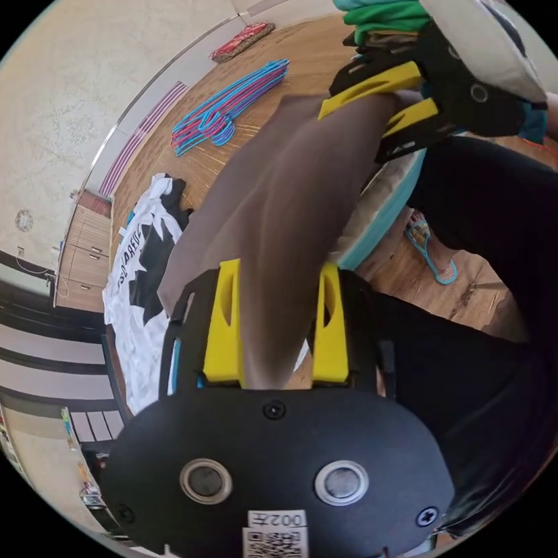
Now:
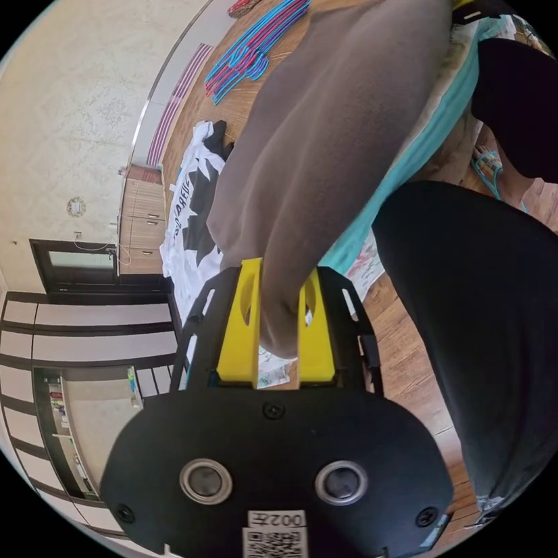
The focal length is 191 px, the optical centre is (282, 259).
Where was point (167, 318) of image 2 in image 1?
[101, 360]
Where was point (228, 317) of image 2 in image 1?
moved
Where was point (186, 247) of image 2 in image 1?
[132, 301]
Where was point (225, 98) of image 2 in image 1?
[187, 153]
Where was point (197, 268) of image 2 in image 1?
[144, 327]
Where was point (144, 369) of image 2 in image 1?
[78, 412]
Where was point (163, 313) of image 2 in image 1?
[97, 355]
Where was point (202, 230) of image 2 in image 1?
[151, 288]
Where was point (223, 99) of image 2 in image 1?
[185, 154]
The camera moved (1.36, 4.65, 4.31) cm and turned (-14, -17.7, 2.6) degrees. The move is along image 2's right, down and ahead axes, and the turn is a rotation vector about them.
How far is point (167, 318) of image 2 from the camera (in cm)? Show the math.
Same point in image 1: (101, 360)
Lens distortion: too large to triangulate
Depth ≈ 258.8 cm
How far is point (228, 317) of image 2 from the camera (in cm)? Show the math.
Same point in image 1: it moved, so can't triangulate
Depth ≈ 8.1 cm
